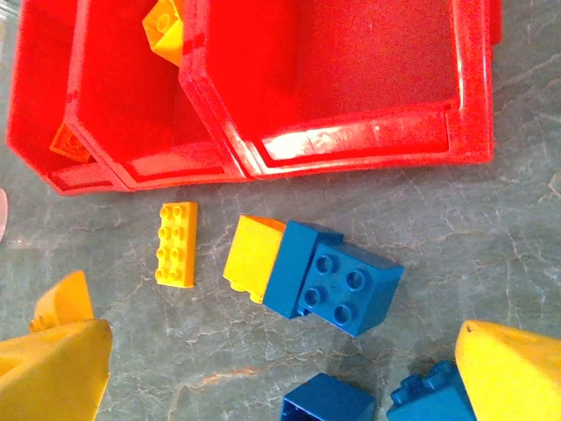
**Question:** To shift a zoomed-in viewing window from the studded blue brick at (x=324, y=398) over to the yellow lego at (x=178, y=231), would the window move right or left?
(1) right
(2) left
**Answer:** (2) left

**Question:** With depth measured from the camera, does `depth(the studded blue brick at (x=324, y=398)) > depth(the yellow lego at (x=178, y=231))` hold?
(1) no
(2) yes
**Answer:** (1) no

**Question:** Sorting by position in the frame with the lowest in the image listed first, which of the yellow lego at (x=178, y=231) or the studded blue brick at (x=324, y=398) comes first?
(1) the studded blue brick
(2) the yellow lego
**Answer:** (1) the studded blue brick

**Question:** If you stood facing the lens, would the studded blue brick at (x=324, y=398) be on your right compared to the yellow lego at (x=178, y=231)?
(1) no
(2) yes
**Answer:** (1) no

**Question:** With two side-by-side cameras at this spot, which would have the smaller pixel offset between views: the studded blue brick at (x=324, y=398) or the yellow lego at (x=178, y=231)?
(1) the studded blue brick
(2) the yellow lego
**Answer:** (2) the yellow lego

